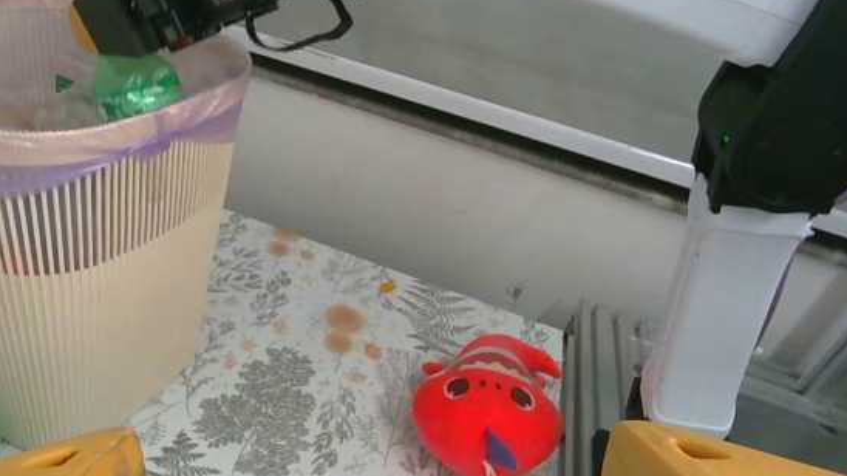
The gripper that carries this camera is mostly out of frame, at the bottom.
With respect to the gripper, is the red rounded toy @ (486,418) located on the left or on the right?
Right
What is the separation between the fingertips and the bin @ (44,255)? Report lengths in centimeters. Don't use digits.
Thirty-four centimetres
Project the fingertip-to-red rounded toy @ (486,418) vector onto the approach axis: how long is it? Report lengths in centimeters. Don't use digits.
Thirty-two centimetres
